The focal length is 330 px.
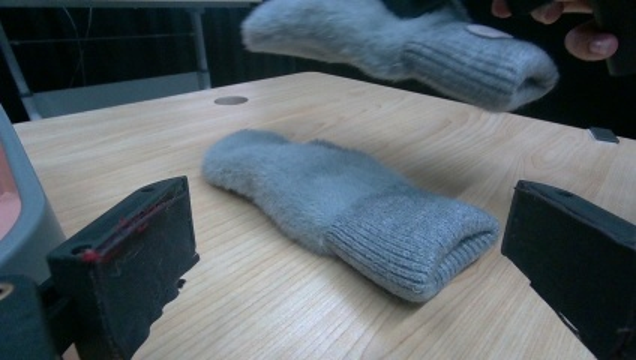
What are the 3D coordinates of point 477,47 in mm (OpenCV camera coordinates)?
(82, -67, 164)

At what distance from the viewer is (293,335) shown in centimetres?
14.5

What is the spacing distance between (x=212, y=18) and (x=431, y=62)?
123.8 cm

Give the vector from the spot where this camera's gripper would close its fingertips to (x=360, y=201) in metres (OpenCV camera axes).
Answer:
(0.016, 0.007, 0.082)

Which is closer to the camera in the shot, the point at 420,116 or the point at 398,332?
the point at 398,332

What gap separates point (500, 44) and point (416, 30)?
1.74 inches

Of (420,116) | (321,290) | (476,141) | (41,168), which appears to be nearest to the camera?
(321,290)

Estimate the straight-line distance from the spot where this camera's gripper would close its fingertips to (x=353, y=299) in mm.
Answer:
75

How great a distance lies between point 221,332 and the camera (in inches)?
5.75

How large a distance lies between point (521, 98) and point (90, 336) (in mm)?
199

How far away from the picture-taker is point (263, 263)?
186 mm

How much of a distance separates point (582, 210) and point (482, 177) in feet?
0.73

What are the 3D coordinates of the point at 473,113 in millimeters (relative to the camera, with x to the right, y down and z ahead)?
(218, -92, 449)

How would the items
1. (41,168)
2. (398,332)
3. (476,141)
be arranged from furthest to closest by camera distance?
(476,141), (41,168), (398,332)

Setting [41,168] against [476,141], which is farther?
[476,141]

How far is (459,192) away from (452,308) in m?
0.12

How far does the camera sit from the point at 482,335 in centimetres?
14.5

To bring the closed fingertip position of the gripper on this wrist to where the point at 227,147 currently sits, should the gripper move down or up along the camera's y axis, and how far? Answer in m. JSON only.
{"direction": "up", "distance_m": 0.033}

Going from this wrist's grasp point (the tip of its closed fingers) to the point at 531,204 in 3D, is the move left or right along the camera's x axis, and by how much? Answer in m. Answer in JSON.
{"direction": "right", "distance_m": 0.044}

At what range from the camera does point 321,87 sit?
0.56 meters

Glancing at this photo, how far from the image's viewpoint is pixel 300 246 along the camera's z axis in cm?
19.9

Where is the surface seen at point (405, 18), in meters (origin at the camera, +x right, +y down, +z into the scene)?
(0.053, -0.096, 0.192)

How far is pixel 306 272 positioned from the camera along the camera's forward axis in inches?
7.08

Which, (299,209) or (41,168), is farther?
(41,168)

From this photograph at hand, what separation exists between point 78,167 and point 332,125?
0.860 feet

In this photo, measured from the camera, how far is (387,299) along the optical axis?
0.16m

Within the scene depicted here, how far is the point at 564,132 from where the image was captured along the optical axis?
1.262 ft
